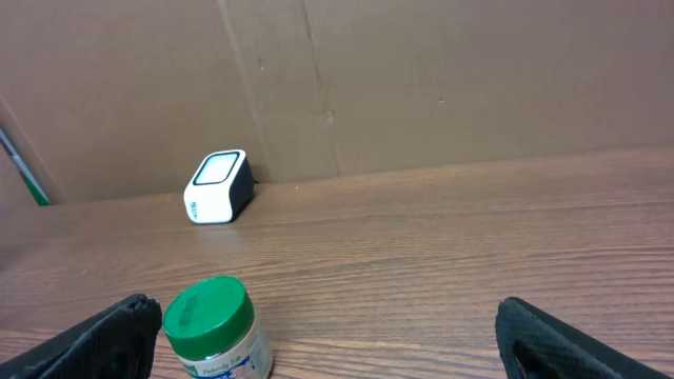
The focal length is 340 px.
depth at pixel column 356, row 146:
24.8 in
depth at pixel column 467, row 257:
15.0 in
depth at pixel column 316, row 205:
22.4 in
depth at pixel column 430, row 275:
14.5 in
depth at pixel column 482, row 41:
20.0 in
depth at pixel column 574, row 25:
18.6 in
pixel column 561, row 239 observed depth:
14.7 in
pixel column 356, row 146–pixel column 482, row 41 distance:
10.3 in
